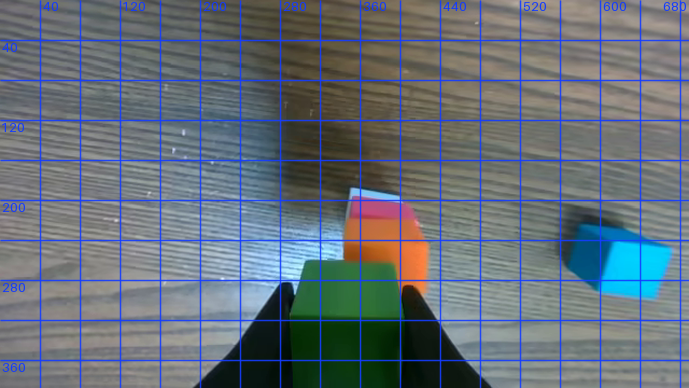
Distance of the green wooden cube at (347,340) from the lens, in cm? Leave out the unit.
7.8

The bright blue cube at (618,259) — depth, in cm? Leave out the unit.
15.8

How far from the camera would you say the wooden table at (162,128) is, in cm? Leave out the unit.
17.7

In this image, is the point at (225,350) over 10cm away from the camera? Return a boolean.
true

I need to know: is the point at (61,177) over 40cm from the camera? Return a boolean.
false

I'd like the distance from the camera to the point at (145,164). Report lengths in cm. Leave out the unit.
18.1

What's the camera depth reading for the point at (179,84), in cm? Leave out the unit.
17.2

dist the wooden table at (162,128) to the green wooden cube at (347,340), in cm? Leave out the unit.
15.1

